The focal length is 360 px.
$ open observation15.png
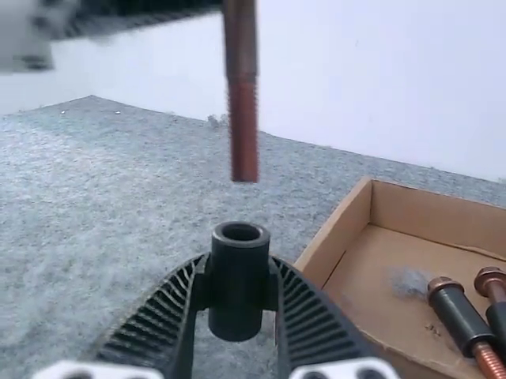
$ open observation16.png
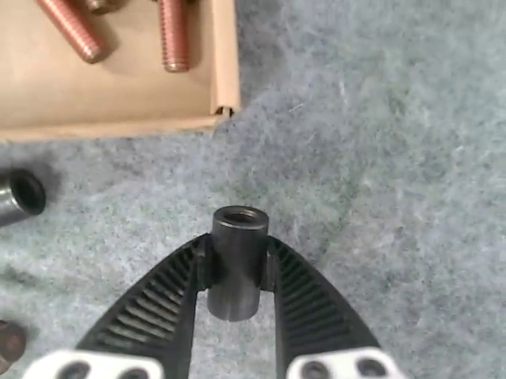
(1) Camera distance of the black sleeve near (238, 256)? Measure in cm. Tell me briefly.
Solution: Looks like 11.3 cm.
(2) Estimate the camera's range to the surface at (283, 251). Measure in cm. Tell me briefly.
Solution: 11.9 cm from the camera.
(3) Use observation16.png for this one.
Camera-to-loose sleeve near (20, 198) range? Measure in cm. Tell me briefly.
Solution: The depth is 12.9 cm.
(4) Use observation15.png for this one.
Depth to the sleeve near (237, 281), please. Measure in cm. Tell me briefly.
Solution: Close to 11.4 cm.
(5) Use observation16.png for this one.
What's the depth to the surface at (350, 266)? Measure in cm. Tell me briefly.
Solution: Depth: 14.3 cm.
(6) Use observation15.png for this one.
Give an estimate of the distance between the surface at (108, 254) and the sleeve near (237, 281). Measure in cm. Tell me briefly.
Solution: Straight line: 17.2 cm.
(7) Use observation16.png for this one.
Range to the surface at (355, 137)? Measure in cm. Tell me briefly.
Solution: The surface at (355, 137) sits about 13.6 cm away.
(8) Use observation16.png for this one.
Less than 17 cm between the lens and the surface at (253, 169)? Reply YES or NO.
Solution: YES.
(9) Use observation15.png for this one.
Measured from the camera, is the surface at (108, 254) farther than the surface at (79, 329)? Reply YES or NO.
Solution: YES.
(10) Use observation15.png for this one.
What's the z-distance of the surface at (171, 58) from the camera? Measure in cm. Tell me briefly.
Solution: The depth is 52.0 cm.
